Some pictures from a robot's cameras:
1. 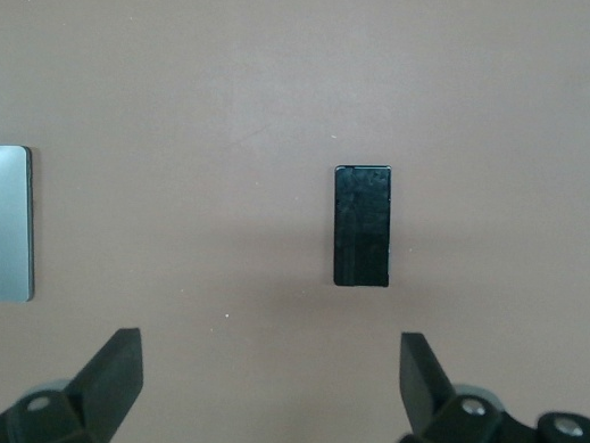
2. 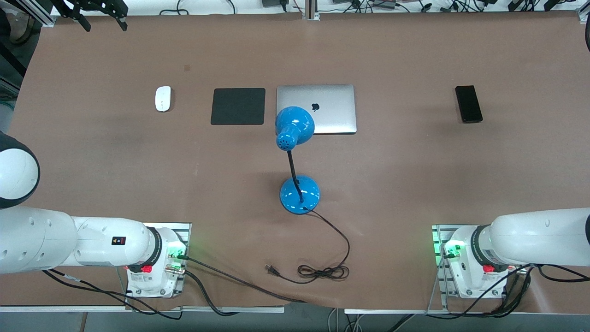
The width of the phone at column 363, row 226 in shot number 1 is 0.070 meters.
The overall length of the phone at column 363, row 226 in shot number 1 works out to 0.156 meters.
